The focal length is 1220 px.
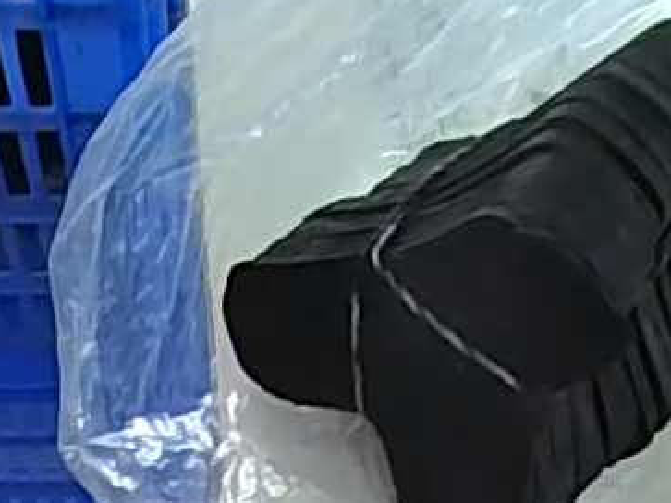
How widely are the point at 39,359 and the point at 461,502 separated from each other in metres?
0.479

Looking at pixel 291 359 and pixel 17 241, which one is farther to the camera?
pixel 17 241

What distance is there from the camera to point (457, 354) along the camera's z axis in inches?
7.98

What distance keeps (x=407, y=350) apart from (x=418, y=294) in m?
0.013

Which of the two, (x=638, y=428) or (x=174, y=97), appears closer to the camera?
(x=174, y=97)

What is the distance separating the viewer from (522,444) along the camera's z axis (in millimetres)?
203

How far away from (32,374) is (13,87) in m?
0.205

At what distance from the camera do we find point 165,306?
0.224 meters

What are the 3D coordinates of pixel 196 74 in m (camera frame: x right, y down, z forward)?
(-0.022, -0.028, 0.196)

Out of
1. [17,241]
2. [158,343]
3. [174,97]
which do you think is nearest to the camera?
[174,97]

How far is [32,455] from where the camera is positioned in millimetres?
744

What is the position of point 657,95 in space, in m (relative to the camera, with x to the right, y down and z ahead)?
(0.053, -0.026, 0.206)

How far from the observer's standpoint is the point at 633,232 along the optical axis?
19.0 centimetres

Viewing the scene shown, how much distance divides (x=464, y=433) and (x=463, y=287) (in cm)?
2.9

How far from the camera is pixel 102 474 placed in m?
0.208

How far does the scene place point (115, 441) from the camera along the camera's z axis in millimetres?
215

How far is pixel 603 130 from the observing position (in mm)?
195

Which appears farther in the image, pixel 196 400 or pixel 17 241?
pixel 17 241

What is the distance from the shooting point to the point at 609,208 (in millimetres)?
188

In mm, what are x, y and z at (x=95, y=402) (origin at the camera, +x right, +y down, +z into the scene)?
(-43, 27, 217)

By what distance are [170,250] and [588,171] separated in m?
0.077

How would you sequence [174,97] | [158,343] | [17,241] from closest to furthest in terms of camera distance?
[174,97]
[158,343]
[17,241]

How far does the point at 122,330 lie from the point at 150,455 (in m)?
0.023
